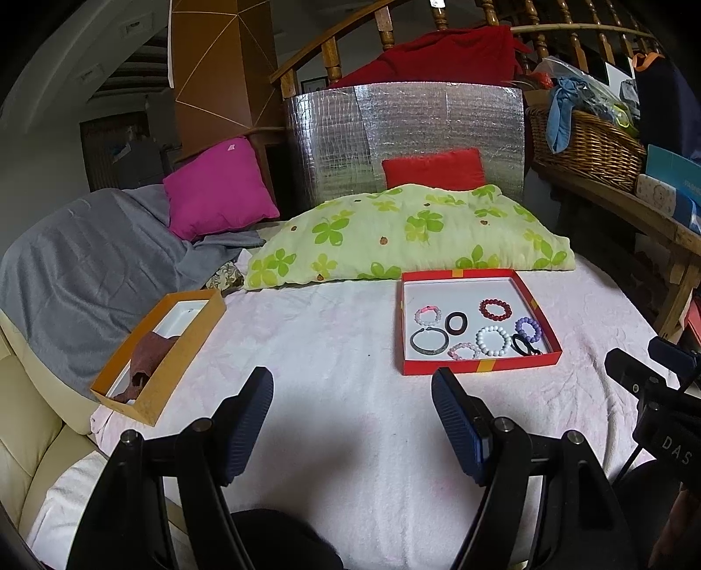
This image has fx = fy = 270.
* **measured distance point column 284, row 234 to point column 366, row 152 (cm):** 59.3
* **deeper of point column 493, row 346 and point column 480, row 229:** point column 480, row 229
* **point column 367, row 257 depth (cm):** 61.5
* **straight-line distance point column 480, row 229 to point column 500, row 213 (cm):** 12.3
